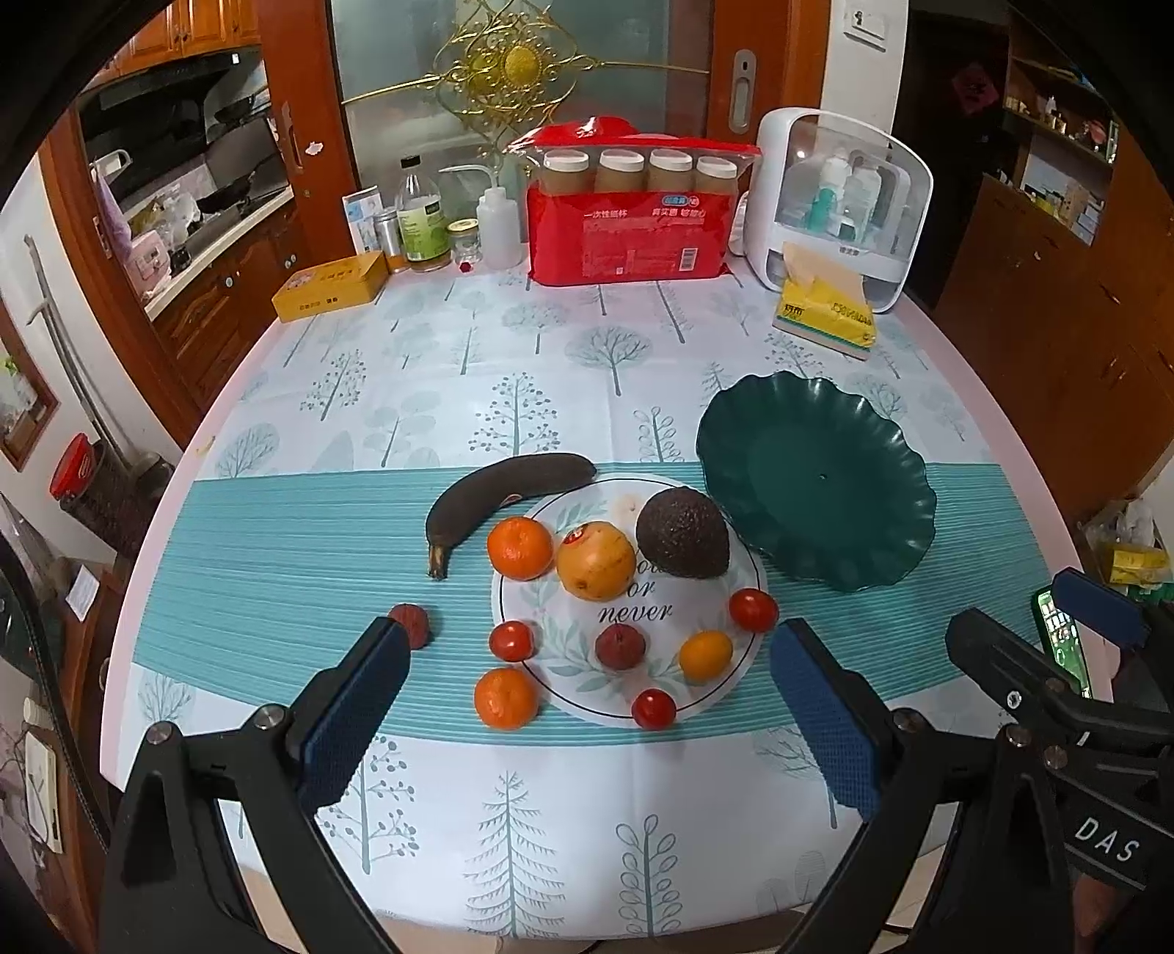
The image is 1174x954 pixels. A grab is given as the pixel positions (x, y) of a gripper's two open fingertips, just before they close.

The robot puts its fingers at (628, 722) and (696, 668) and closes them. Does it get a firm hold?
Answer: No

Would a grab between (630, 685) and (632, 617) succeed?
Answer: Yes

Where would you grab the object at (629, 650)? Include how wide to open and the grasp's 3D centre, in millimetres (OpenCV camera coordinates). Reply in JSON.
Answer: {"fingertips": [[581, 642], [658, 658]], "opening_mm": 52, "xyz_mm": [23, 101, 285]}

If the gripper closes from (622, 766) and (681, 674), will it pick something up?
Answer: No

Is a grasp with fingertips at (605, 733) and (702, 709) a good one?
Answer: Yes

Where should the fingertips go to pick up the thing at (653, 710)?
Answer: [[624, 688], [680, 737]]

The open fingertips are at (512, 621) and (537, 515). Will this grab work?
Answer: No

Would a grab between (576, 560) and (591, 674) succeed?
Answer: No

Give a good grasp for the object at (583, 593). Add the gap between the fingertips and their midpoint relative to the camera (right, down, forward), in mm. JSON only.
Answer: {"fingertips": [[577, 624], [600, 520]], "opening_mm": 81, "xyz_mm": [3, 49, 305]}

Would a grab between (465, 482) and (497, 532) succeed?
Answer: Yes

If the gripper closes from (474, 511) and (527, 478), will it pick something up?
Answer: No

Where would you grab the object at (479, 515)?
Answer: [[453, 479], [492, 550]]

